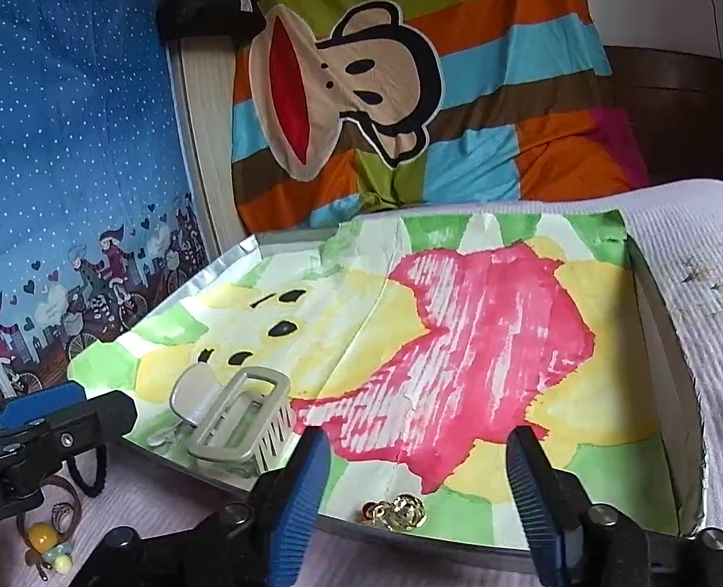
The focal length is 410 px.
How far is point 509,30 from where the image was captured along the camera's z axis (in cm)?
108.4

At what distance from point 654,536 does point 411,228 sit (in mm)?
297

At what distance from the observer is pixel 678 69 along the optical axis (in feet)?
3.13

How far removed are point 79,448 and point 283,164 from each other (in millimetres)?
1264

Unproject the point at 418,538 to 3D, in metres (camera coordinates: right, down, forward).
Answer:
(0.016, 0.076, 0.110)

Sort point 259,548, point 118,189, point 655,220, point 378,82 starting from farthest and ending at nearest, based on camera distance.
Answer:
point 378,82
point 118,189
point 655,220
point 259,548

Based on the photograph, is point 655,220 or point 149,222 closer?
point 655,220

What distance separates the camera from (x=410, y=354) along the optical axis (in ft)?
0.80

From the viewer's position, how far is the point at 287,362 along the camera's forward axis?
0.26 metres

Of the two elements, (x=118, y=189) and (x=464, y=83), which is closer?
(x=118, y=189)

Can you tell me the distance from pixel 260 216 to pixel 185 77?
56.4 centimetres

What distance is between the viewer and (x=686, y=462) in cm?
10.9

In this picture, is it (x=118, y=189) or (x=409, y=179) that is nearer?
(x=118, y=189)

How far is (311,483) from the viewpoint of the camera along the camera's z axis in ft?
0.32

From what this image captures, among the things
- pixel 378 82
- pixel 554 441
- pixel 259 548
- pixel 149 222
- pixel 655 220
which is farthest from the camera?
pixel 378 82

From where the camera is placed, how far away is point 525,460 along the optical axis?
91 mm

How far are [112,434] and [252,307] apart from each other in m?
0.20

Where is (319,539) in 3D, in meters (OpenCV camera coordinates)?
(-0.020, 0.099, 0.143)

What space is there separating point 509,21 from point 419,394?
1384 millimetres

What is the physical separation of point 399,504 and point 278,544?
91 mm

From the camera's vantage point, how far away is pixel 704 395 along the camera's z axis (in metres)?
0.14

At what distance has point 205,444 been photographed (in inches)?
6.59

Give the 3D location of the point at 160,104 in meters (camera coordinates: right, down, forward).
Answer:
(-0.603, -0.561, 1.001)
